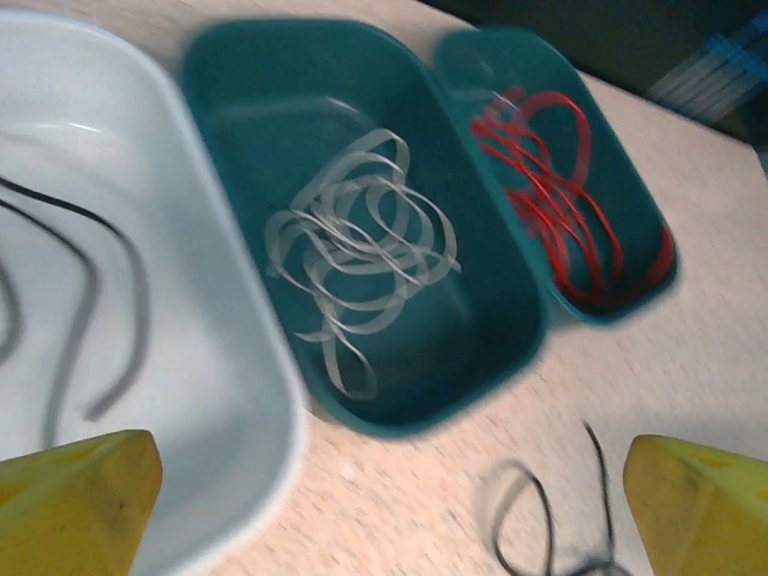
[request] Is the white plastic tray at 217,360 leftward or rightward of the gripper?
[reply] left
[request] How far should I advance the hand so its fingertips are level with the white plastic tray at 217,360? A rough figure will do.
[reply] 133 mm
